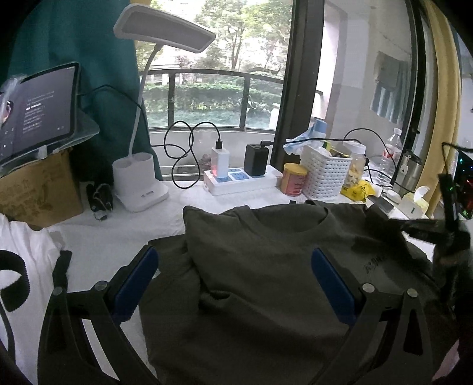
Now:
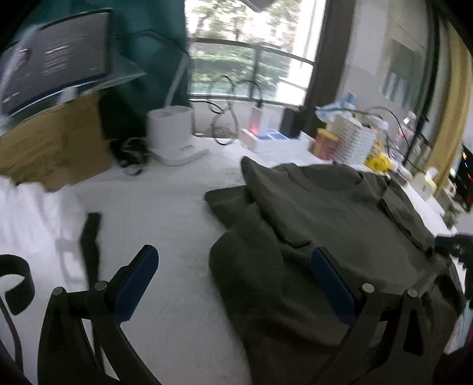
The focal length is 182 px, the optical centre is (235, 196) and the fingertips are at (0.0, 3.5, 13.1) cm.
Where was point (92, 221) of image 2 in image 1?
[64, 259]
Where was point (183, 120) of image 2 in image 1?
[145, 168]
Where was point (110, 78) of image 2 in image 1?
[73, 138]
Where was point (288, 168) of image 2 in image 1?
[238, 212]
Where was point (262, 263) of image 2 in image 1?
[175, 310]
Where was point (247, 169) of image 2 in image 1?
[185, 220]
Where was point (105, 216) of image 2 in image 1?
[74, 255]
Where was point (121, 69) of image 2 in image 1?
[82, 128]
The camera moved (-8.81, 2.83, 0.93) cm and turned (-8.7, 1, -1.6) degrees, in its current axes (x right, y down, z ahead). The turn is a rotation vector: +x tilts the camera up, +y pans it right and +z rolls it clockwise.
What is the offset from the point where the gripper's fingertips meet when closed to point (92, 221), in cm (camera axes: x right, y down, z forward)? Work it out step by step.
In image 1: (64, 259)
Lens distortion: too large to triangulate
Depth ≈ 16.2 cm
Right of the camera ≈ -16.5 cm
Down from the camera ≈ 3.0 cm
From the fingertips = (right, down, depth) - fingertips = (-16.5, 3.0, 16.2) - (0.0, 3.5, 13.1) = (-16.5, -0.5, 3.1) cm
Would the fingertips close on that exact spot? no
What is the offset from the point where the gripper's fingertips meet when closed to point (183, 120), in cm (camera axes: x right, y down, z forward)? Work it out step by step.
In image 1: (145, 168)
Lens distortion: too large to triangulate
Depth ≈ 29.0 cm
Right of the camera ≈ -9.2 cm
Down from the camera ≈ -13.1 cm
From the fingertips = (right, down, depth) - fingertips = (-9.2, -13.1, 29.0) - (0.0, 3.5, 13.1) = (-9.2, -16.6, 15.9) cm
Would the fingertips close on that exact spot? no
